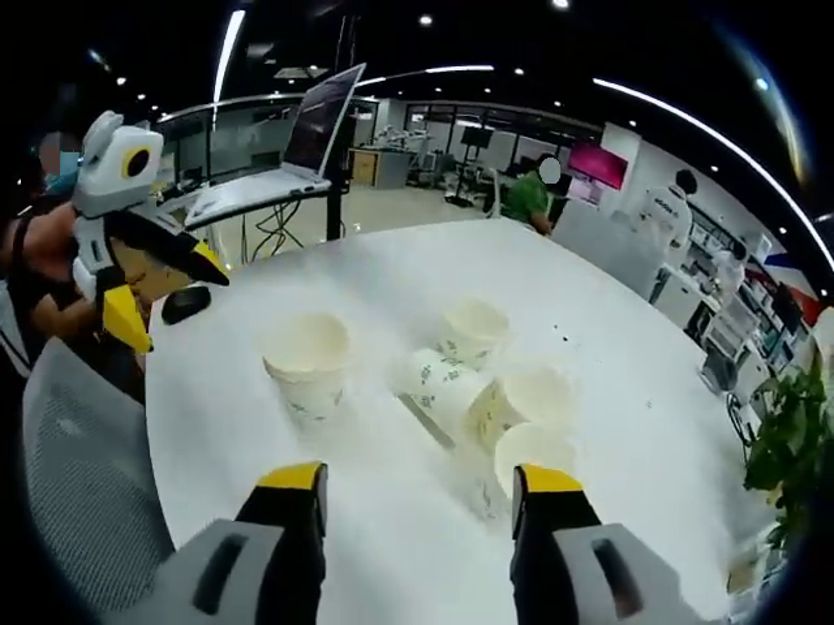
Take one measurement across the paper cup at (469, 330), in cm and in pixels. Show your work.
Physical size ≈ 6.7 cm
Opposite edges: (443, 318), (501, 346)
Size in pixels = sqrt((501 - 443)^2 + (346 - 318)^2) = 64 px
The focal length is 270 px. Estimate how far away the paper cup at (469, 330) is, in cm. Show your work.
Distance from the camera = focal length * physical size / size in pixels = 270 * 6.7 / 64 = 28.3 cm
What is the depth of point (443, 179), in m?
4.640
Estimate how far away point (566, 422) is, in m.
0.197
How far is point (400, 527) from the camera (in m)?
0.186
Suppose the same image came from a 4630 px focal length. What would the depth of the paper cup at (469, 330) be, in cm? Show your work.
Distance from the camera = focal length * physical size / size in pixels = 4630 * 6.7 / 64 = 484.7 cm
